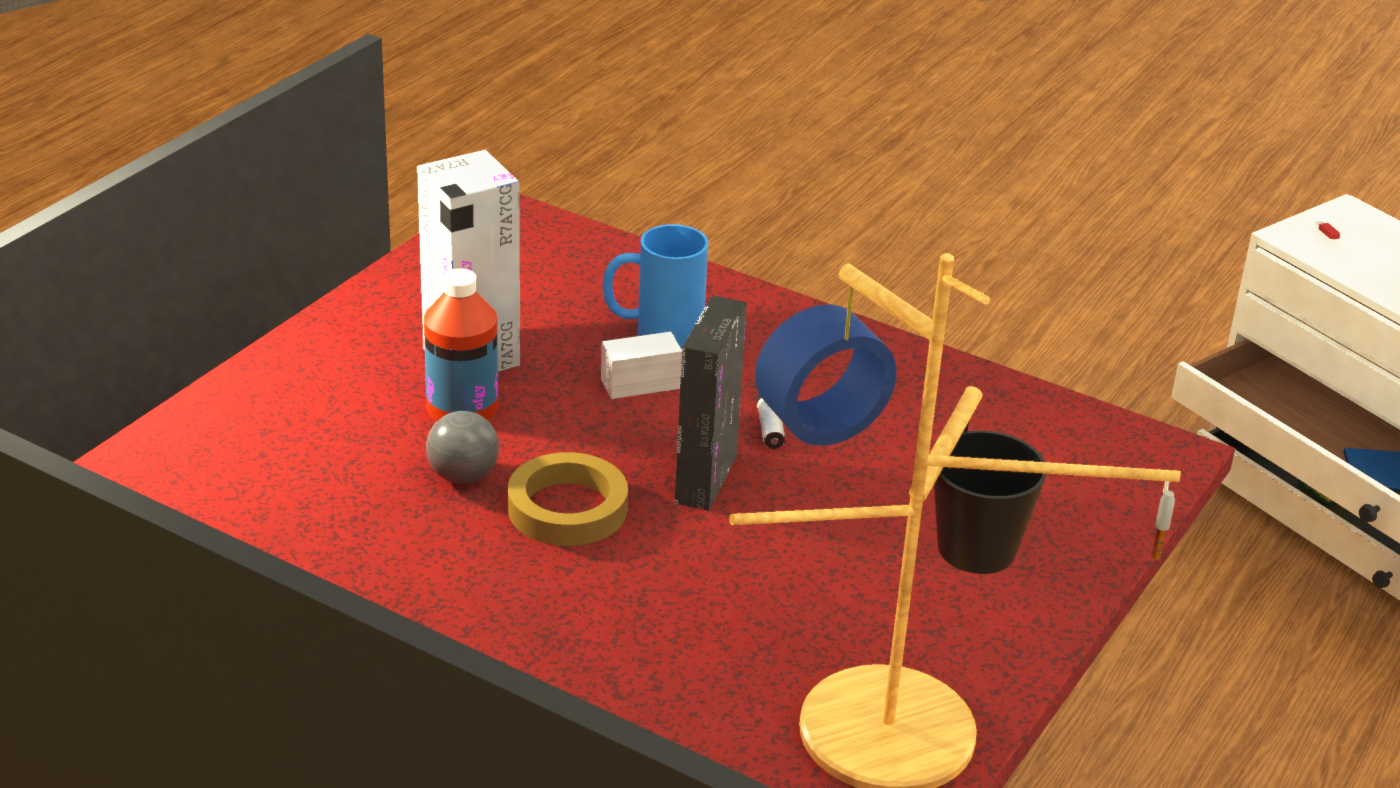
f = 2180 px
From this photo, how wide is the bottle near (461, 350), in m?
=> About 0.07 meters across.
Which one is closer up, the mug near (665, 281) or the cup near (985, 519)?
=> It looks like the cup is nearer.
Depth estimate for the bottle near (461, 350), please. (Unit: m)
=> Somewhere near 2.02 meters.
